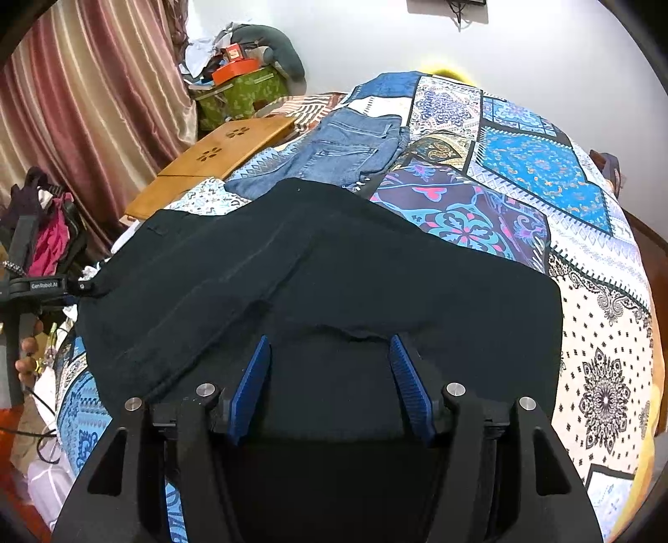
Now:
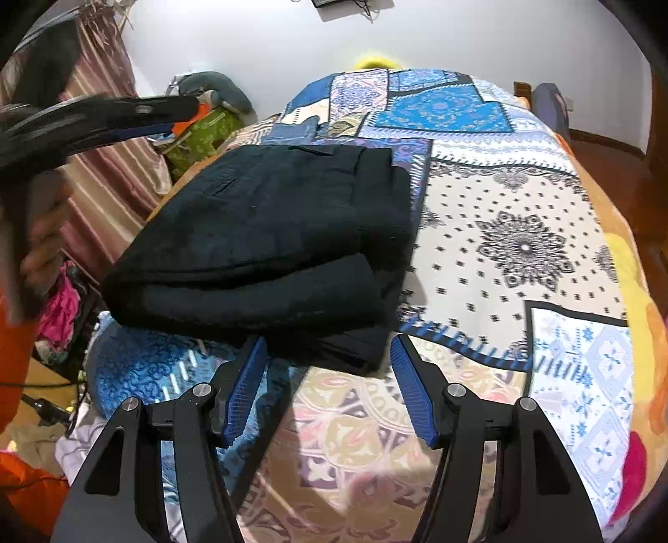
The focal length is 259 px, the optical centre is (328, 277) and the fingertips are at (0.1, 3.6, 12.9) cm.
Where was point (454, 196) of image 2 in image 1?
[569, 318]
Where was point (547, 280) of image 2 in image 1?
[610, 441]
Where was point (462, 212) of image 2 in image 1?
[575, 346]
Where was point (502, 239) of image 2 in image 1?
[594, 387]
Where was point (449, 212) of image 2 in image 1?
[567, 346]
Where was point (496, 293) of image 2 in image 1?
[578, 455]
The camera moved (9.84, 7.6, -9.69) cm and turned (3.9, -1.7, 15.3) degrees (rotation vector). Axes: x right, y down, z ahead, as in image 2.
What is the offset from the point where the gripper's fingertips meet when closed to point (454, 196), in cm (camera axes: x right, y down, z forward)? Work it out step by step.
Match in image 1: (569, 318)
Lens distortion: too large to triangulate
Depth: about 24.8 cm
Right of the camera: about 13.8 cm
Down from the camera: about -8.7 cm
Offset = (right, down, depth) - fingertips = (13.8, -8.7, 24.8) - (0.1, 3.6, 12.9) = (13.7, -12.3, 11.9) cm
Would the fingertips close on that exact spot? no
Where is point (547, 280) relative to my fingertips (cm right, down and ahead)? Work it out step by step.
Match in image 1: (610, 441)
Lens distortion: too large to triangulate
Depth: about 15.8 cm
Right of the camera: about 18.4 cm
Down from the camera: about 0.3 cm
Offset = (right, down, depth) - fingertips = (18.4, 0.3, 15.8) - (0.1, 3.6, 12.9) = (18.3, -3.3, 2.9) cm
Would the fingertips close on that exact spot? no
